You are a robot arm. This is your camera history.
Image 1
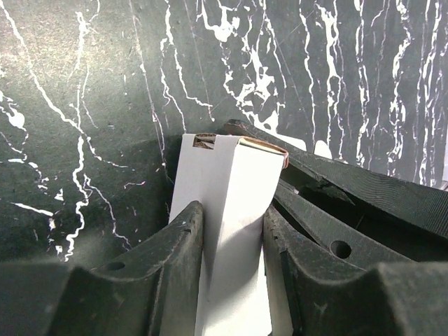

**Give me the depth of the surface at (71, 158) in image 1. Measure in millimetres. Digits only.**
161

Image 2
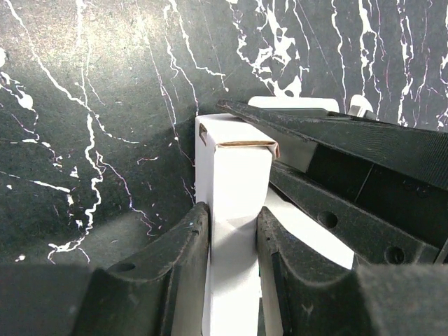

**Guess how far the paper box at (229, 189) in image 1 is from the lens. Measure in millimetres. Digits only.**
125

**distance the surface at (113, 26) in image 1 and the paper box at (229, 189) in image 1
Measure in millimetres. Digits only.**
110

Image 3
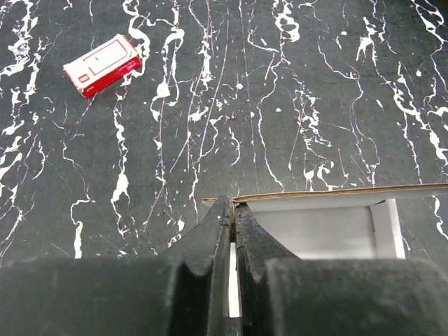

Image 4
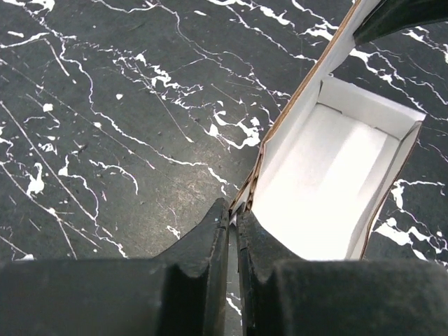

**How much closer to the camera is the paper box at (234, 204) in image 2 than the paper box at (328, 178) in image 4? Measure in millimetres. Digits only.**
97

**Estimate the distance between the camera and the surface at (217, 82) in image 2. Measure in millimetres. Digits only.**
199

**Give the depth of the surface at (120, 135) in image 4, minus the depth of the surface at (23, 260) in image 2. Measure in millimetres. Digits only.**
55

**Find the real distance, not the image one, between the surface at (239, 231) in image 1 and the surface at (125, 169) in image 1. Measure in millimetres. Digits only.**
85

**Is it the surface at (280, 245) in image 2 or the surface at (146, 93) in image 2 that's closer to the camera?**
surface at (280, 245) in image 2

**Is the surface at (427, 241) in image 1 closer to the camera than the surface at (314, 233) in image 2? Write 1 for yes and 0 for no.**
1

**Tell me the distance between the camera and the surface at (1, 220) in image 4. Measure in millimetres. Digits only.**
193

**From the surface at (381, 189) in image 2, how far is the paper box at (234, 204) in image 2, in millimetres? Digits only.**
73

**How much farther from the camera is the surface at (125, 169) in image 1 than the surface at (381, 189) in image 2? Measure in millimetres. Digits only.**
38

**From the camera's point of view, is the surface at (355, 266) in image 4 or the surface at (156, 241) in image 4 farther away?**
surface at (156, 241) in image 4

